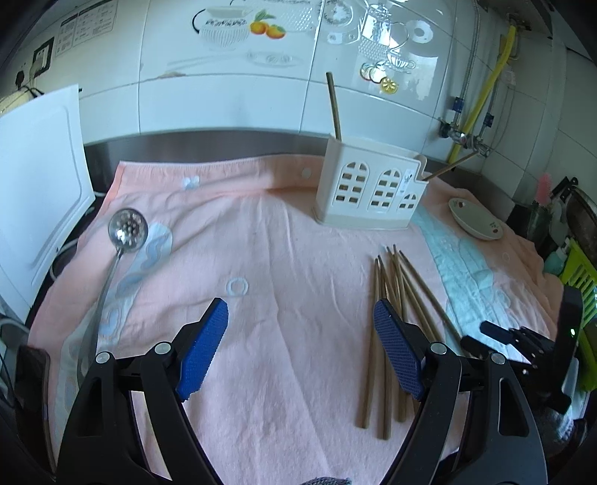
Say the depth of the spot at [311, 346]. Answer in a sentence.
The estimated depth of the spot at [311, 346] from the camera is 21.5 centimetres.
